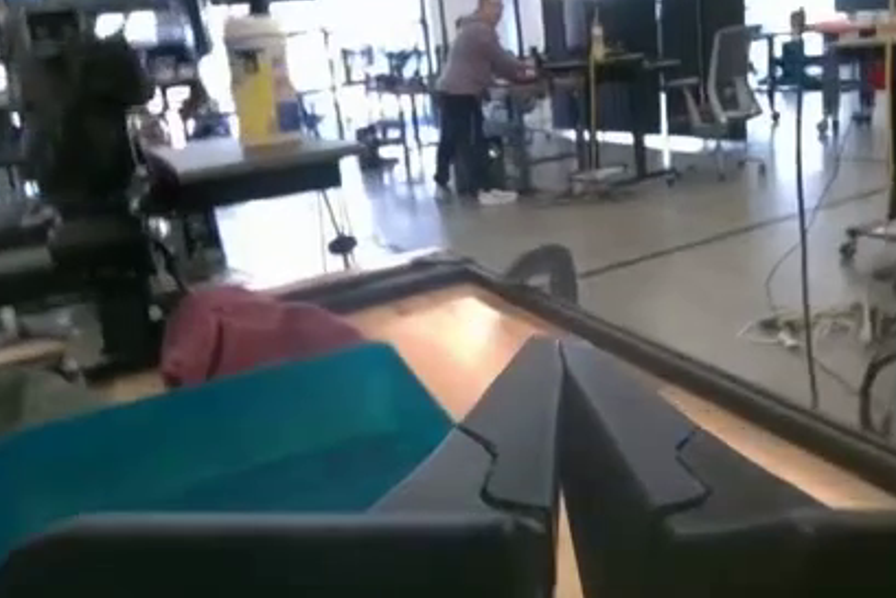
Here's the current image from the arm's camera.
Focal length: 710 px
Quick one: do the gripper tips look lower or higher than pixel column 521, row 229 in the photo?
In the photo, the gripper tips appear lower than pixel column 521, row 229.
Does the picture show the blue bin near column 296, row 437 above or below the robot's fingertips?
In the picture, the blue bin near column 296, row 437 is below the robot's fingertips.
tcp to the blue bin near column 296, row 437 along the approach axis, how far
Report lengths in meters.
0.320 m along the approach axis.
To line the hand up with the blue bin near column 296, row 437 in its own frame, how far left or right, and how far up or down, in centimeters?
The gripper should go 14.9 cm left and 24.2 cm down.
